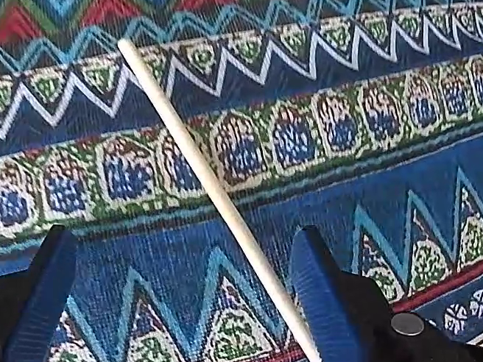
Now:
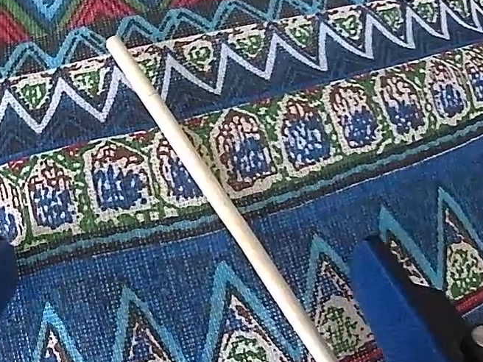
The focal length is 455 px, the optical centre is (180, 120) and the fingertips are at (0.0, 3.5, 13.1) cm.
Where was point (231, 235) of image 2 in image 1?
[225, 223]
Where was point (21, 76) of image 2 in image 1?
[36, 71]
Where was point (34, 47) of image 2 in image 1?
[48, 43]
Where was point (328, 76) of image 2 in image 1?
[317, 85]
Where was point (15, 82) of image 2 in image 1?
[30, 76]
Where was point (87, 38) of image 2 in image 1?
[98, 37]
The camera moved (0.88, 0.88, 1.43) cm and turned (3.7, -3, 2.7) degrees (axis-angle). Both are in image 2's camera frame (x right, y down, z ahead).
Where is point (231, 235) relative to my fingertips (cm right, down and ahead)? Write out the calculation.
Match in image 1: (225, 223)
Lens distortion: small
Without the rotation = (225, 223) rotated by (-3.7, 3, -2.7) degrees = (256, 252)
Parallax in x = 256 - 231 = 25 px
Pixels from centre = 256 - 180 = 76 px
Depth = (focal length * move right - pixels from centre * move ahead) / parallax = (455 * 0.88 - 76 * 1.43) / 25 = (400.4 - 108.68) / 25 = 291.72 / 25 = 11.7 cm
Right of the camera = (x - centre x) * depth / focal length = (231 - 180) * 11.7 / 455 = 1.3 cm
Down from the camera = (y - centre y) * depth / focal length = (235 - 120) * 11.7 / 455 = 3.0 cm
From the fingertips = (right, down, depth) - fingertips = (1.3, 3.0, 11.7) - (0.0, 3.5, 13.1) = (1.3, -0.5, -1.4) cm
Between the fingers? yes
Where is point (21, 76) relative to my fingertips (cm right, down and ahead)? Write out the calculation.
Match in image 1: (36, 71)
Lens distortion: small
Without the rotation = (36, 71) rotated by (-3.7, 3, -2.7) degrees = (61, 107)
Parallax in x = 61 - 21 = 40 px
Pixels from centre = 61 - 180 = -119 px
Depth = (focal length * move right - pixels from centre * move ahead) / parallax = (455 * 0.88 - (-119) * 1.43) / 40 = (400.4 - (-170.17)) / 40 = 570.57 / 40 = 14.3 cm
Right of the camera ≈ -5.2 cm
Down from the camera ≈ -1.4 cm
From the fingertips = (right, down, depth) - fingertips = (-5.2, -1.4, 14.3) - (0.0, 3.5, 13.1) = (-5.2, -4.9, 1.2) cm
Between the fingers? no
